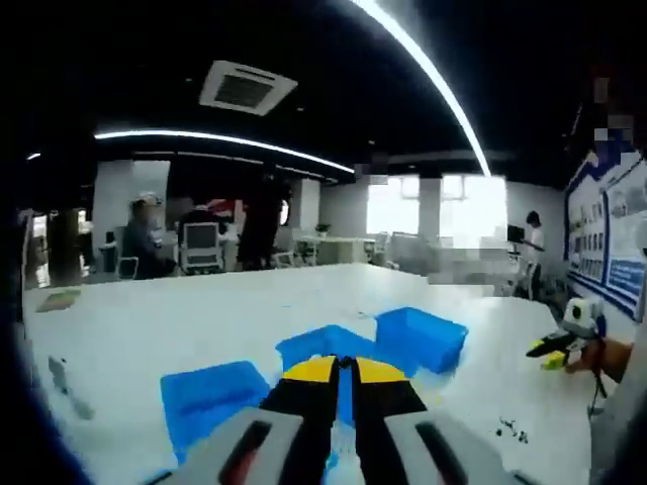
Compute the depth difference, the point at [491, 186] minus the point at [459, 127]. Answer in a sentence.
The difference in camera distance, the point at [491, 186] minus the point at [459, 127], is 1.03 meters.
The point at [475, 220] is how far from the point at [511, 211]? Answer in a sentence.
A straight line from the point at [511, 211] to the point at [475, 220] would be 0.86 meters long.
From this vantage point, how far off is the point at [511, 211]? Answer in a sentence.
The depth of the point at [511, 211] is 3.21 meters.
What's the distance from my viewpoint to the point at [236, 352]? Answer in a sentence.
The point at [236, 352] has a depth from the camera of 0.32 meters.
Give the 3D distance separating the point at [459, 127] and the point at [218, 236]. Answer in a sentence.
The real-world distance between the point at [459, 127] and the point at [218, 236] is approximately 3.77 meters.
